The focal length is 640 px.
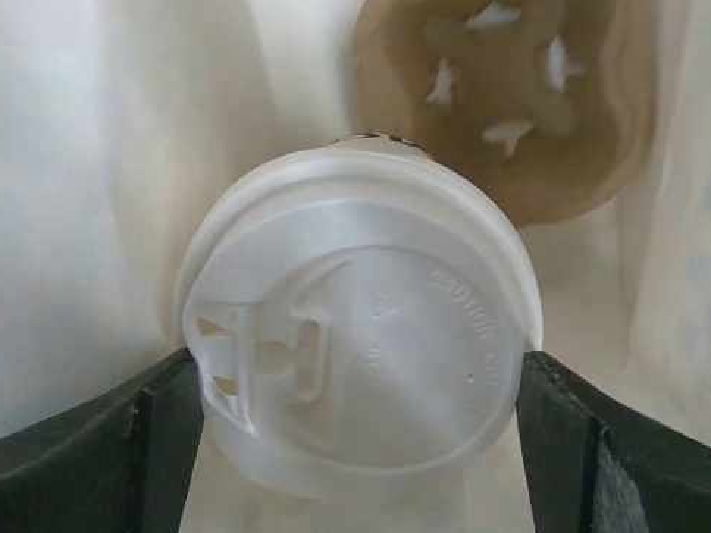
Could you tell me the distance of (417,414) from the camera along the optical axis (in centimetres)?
14.7

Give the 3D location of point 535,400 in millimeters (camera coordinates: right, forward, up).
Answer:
(36, 124, -27)

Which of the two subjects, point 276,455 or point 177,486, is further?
point 276,455

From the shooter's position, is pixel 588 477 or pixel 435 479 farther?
pixel 435 479

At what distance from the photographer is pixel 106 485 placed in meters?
0.10

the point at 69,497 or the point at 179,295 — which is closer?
the point at 69,497

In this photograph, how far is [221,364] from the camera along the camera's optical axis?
14.1cm

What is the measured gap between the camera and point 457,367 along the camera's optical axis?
0.467 feet

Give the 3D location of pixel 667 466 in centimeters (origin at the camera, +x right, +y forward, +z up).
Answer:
(3.8, 7.4, -2.4)

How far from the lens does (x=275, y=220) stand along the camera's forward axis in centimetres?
13.0

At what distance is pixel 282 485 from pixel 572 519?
7.7cm

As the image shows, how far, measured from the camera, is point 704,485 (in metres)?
0.06

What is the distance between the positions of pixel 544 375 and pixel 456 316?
0.03 m

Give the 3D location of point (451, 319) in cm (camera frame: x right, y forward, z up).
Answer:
(2.1, 13.9, -1.2)

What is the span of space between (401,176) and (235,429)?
0.227 feet

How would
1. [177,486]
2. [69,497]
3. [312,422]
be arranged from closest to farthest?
[69,497] → [177,486] → [312,422]

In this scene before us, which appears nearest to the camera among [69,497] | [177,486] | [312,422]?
[69,497]

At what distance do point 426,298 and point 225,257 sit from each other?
1.70 inches

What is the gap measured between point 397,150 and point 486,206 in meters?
0.02

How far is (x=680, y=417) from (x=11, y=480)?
23.8 centimetres

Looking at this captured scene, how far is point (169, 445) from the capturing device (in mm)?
123

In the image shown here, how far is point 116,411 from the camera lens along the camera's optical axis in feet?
0.34

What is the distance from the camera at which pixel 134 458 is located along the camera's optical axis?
0.11 metres
